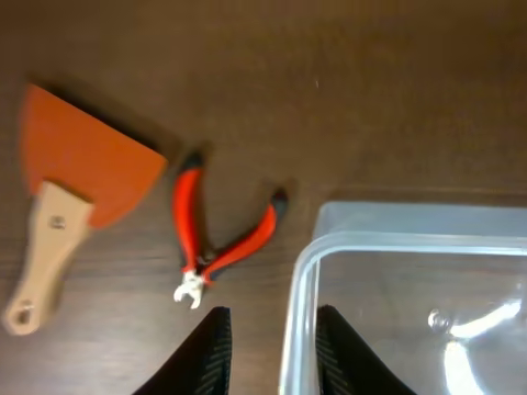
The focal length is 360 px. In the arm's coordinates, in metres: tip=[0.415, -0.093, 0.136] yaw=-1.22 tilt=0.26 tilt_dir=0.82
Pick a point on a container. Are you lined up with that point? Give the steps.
Container: at (477, 290)
Spot straight below the gripper: (303, 200)
Offset right in the picture ≈ 0.119 m
Offset up in the picture ≈ -0.057 m
Picture right, in the arm's axes = (cos(yaw), sin(yaw)) = (cos(-1.22), sin(-1.22)) = (0.344, -0.939)
Picture up, in the arm's axes = (-sin(yaw), cos(yaw)) = (0.939, 0.344)
Move = offset right × picture right + offset up × picture up = 0.119 × (0.344, -0.939) + (-0.057) × (0.939, 0.344) = (-0.013, -0.131) m
Target = tip + move = (0.415, -0.093) + (-0.013, -0.131) = (0.402, -0.224) m
Length of the move = √((-0.013)² + (-0.131)²) = 0.132 m
Lined up (within 0.02 m)? 0.132 ≥ 0.02, so no
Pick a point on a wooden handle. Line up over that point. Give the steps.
Wooden handle: at (59, 217)
Spot straight below the gripper: (303, 200)
Offset right in the picture ≈ -0.168 m
Offset up in the picture ≈ -0.015 m
Picture right, in the arm's axes = (cos(yaw), sin(yaw)) = (cos(-1.22), sin(-1.22)) = (0.344, -0.939)
Picture up, in the arm's axes = (-sin(yaw), cos(yaw)) = (0.939, 0.344)
Move = offset right × picture right + offset up × picture up = -0.168 × (0.344, -0.939) + (-0.015) × (0.939, 0.344) = (-0.072, 0.153) m
Target = tip + move = (0.415, -0.093) + (-0.072, 0.153) = (0.343, 0.060) m
Length of the move = √((-0.072)² + 0.153²) = 0.169 m
Lined up before the move (within 0.02 m)? 0.169 ≥ 0.02, so no
